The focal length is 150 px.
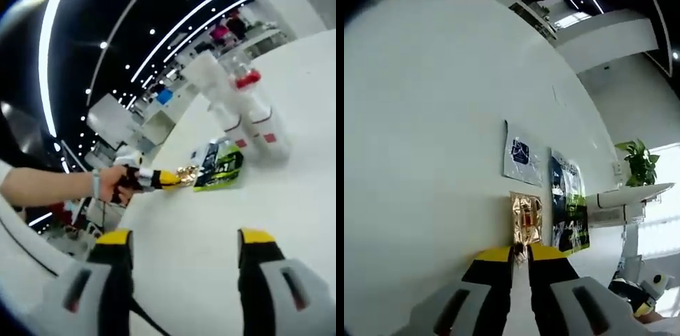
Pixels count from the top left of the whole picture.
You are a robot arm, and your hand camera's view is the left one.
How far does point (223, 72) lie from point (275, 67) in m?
0.455

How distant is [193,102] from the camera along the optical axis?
91.1 cm

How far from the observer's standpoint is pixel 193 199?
0.290 m

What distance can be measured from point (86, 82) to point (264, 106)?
411.7cm

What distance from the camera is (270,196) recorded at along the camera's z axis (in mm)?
160

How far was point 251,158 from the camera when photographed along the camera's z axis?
20.8 centimetres

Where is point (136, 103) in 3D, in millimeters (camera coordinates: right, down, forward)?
(-1227, -2346, 4987)

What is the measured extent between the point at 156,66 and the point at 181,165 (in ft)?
19.548

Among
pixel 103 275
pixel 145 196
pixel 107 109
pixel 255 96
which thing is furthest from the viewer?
pixel 107 109

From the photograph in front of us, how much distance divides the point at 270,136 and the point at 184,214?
0.692 feet

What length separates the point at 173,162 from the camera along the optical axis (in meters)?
0.503

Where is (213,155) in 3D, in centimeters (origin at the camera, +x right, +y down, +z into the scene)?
(10.4, -2.8, 32.6)

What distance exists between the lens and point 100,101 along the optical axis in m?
4.195

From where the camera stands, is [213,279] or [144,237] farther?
[144,237]

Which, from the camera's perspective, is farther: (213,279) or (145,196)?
(145,196)

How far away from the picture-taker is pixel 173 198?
0.355 metres

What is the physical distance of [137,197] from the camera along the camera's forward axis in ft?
1.852
